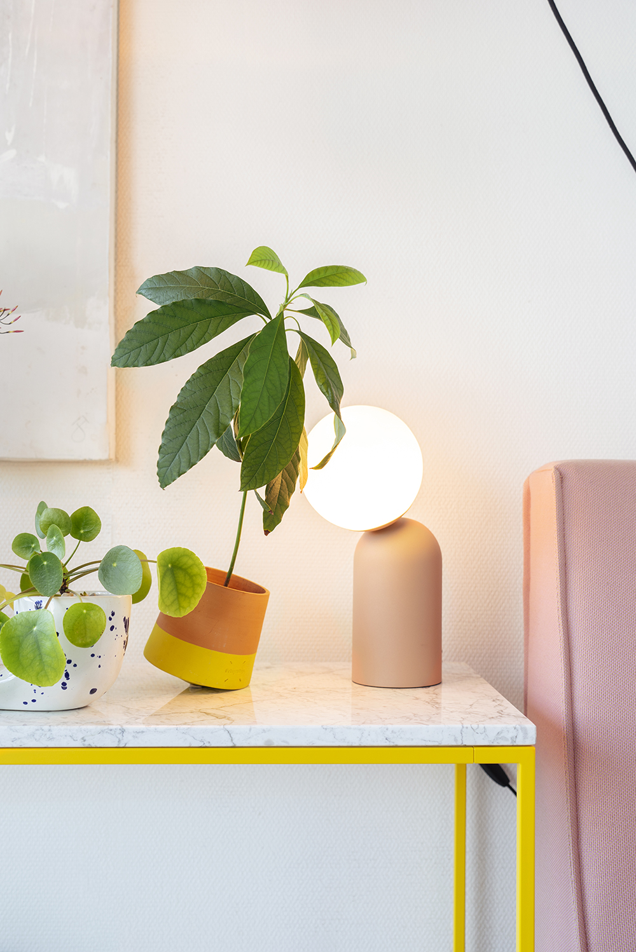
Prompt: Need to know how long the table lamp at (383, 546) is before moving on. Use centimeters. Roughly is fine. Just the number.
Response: 30

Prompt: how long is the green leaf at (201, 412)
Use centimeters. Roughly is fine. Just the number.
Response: 16

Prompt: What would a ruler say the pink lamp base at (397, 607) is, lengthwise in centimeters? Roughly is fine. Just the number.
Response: 17

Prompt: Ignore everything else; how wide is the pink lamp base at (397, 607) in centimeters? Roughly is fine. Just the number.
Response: 9

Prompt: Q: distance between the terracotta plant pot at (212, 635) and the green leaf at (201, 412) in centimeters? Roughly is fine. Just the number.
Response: 23

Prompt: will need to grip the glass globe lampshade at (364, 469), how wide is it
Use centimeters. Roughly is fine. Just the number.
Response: 12

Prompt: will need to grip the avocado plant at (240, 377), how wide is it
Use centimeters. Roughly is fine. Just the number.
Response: 25

